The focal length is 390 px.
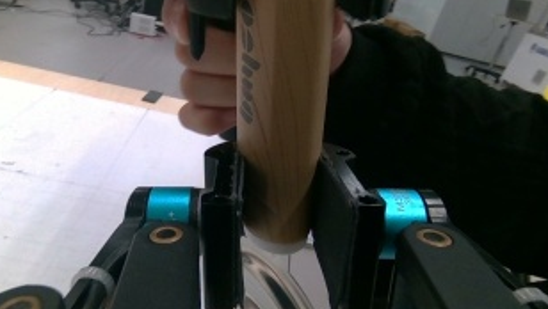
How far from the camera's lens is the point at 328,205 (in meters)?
0.09

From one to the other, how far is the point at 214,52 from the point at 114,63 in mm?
2497

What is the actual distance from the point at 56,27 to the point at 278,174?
3.17 metres

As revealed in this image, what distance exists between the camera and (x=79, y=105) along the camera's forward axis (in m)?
0.47

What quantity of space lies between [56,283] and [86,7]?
375.7cm

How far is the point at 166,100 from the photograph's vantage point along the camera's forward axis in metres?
0.59

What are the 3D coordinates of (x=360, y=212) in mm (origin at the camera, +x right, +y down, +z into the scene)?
(16, 11, 75)

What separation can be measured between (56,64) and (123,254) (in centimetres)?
244.0

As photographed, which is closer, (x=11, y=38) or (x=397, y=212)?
(x=397, y=212)

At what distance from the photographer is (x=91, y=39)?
2644mm

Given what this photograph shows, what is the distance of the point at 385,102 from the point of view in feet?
0.80

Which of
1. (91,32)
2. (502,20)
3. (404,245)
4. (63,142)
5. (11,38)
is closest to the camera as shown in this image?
(404,245)

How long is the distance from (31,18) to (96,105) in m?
2.89

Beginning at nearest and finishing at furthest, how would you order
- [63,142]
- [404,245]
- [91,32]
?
[404,245], [63,142], [91,32]

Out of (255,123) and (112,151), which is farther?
(112,151)

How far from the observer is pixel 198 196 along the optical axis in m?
0.08

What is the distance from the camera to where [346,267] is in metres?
0.08

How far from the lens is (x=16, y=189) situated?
313mm

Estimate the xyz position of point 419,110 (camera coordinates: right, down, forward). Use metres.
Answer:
(0.090, -0.027, 0.250)

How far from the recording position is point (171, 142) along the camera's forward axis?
45.2 cm

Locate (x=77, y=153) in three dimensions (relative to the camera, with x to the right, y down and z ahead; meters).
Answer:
(-0.203, -0.001, 0.381)

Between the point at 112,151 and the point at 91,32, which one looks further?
the point at 91,32

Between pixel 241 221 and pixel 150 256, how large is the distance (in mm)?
23
